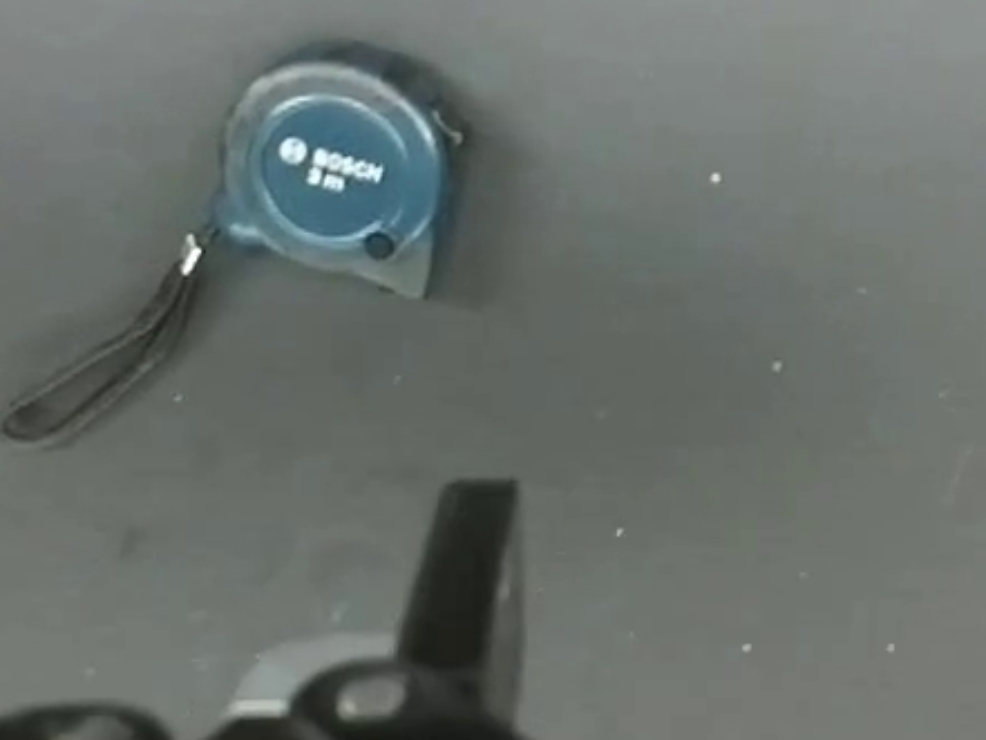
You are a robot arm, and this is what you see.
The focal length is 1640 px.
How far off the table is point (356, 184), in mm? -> 33
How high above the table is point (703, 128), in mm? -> 0
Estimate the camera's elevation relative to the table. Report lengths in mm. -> 455
